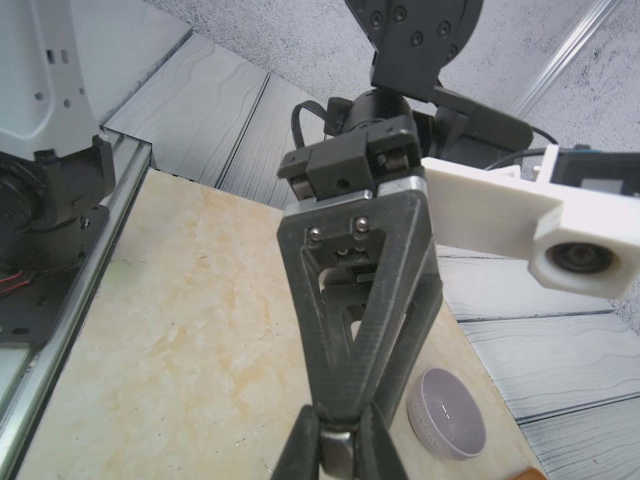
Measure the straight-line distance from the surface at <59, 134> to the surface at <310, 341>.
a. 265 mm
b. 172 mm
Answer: a
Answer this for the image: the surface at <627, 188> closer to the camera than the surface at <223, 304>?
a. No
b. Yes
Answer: b
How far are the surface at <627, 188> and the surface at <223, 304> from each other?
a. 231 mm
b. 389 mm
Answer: b
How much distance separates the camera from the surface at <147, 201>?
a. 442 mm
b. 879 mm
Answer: a
